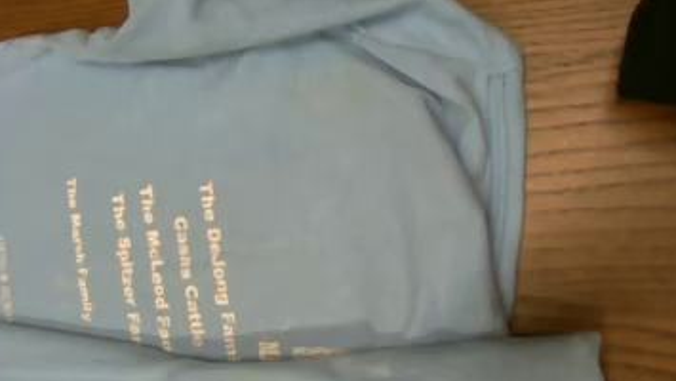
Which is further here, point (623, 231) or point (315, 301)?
point (315, 301)

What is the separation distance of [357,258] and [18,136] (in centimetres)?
23.6

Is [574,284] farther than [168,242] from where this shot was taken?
No

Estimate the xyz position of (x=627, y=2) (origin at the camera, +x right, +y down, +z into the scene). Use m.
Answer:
(0.131, -0.085, 0.285)

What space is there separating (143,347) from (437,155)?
0.204 meters

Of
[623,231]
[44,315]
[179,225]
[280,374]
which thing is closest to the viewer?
[623,231]

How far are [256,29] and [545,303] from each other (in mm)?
204

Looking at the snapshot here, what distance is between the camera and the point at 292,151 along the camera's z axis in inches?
13.19

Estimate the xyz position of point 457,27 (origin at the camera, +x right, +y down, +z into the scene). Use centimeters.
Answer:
(5.9, -7.9, 30.8)

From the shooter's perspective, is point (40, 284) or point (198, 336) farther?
point (40, 284)

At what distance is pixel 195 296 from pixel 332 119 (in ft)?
0.416

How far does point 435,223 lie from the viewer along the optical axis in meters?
0.308

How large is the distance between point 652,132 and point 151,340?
287 millimetres

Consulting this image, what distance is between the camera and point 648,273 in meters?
0.275

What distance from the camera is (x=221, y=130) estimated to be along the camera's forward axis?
349 mm

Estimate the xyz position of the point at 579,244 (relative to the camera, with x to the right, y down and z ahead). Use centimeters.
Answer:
(11.3, 2.6, 28.6)

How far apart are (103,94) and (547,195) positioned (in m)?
0.260

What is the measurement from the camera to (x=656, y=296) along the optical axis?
27.4 cm

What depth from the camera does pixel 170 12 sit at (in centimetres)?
34.4

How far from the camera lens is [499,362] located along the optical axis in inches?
11.49

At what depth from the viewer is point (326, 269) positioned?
32.5 centimetres

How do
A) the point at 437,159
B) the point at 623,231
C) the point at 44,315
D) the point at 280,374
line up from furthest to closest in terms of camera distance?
the point at 44,315 → the point at 280,374 → the point at 437,159 → the point at 623,231

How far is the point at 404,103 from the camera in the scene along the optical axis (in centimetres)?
31.6
